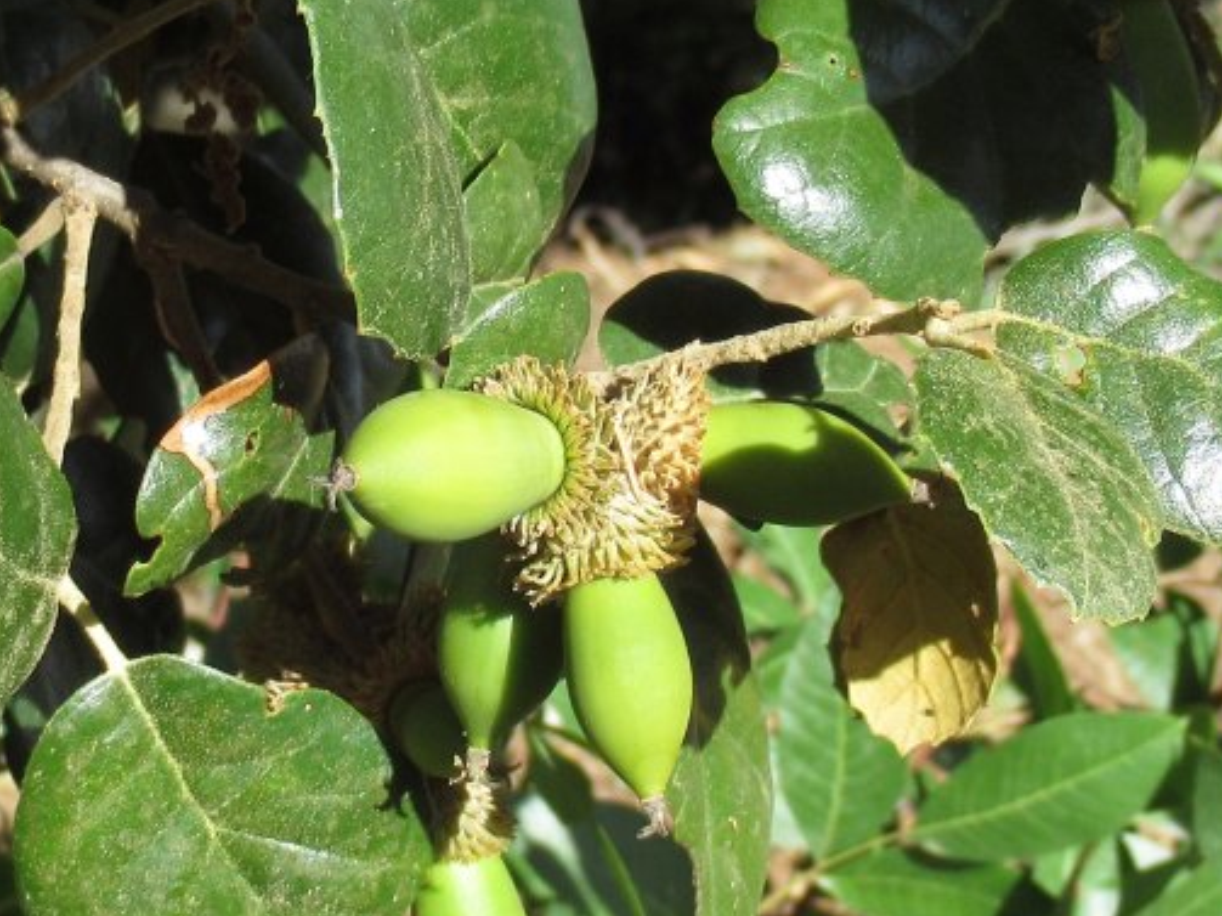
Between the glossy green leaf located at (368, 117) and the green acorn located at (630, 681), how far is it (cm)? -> 5.7 cm
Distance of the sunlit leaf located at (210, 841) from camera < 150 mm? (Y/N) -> N
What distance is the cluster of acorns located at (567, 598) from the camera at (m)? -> 0.260 m
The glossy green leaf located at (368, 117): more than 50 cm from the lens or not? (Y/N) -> N
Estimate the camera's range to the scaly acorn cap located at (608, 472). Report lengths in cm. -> 26.4 cm
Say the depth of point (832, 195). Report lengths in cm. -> 28.9 cm
